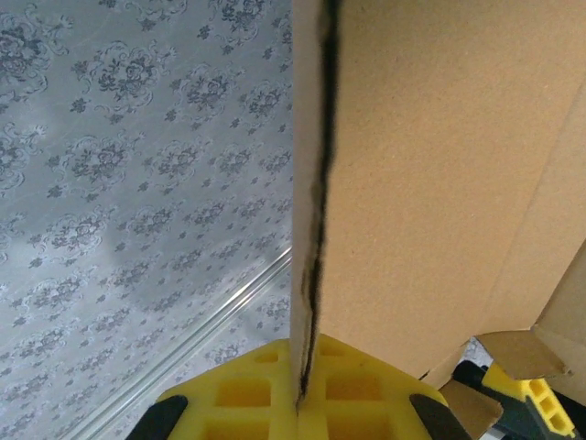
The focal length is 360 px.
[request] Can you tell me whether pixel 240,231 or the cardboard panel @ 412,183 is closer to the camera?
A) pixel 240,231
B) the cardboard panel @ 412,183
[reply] B)
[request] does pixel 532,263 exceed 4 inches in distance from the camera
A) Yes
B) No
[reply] A)
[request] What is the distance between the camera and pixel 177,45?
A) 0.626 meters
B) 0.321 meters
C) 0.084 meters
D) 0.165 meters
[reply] B)
